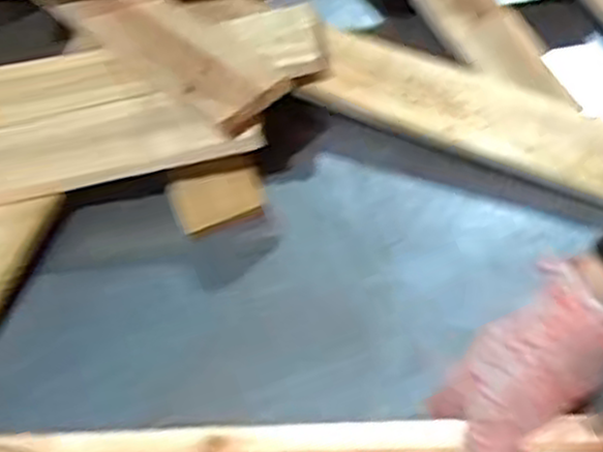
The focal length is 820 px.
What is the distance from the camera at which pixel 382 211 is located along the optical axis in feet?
1.980

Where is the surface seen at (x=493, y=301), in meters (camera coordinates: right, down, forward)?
(0.129, 0.051, 0.546)

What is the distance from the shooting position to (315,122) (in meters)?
0.658

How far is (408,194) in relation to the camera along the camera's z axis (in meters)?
0.603

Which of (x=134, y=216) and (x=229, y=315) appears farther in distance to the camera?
(x=134, y=216)

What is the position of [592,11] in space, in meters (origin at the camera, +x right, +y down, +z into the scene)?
(0.241, -0.178, 0.646)

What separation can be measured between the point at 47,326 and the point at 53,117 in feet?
0.517

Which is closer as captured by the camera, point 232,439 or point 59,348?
point 232,439

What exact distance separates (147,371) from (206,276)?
3.04 inches

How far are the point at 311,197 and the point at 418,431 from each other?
235 mm

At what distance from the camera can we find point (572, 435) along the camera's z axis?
413mm

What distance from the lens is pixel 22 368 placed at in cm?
58.3

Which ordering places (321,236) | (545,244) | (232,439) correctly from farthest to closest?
(321,236), (545,244), (232,439)

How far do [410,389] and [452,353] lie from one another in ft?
0.119

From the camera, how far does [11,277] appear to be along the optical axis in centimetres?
60.9

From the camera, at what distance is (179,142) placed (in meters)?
0.601

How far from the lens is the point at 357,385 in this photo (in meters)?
0.537

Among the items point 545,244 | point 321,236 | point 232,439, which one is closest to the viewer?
point 232,439

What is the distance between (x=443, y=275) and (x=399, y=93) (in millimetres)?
145

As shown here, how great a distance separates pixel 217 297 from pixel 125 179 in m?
0.108

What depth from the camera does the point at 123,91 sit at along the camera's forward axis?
63.7 cm

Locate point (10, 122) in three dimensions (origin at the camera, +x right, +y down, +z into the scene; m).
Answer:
(-0.217, -0.080, 0.651)

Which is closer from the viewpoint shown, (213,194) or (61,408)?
(61,408)
